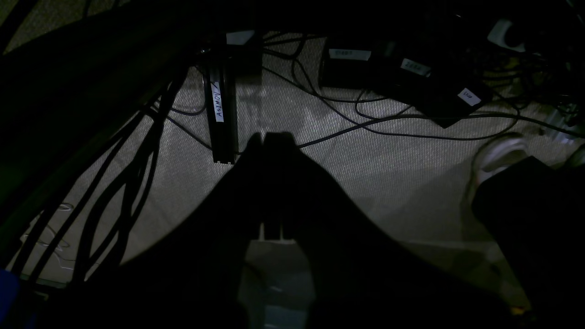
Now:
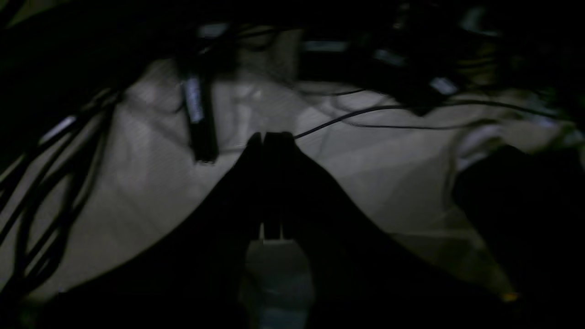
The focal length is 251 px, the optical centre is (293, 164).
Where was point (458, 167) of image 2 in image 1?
[479, 179]
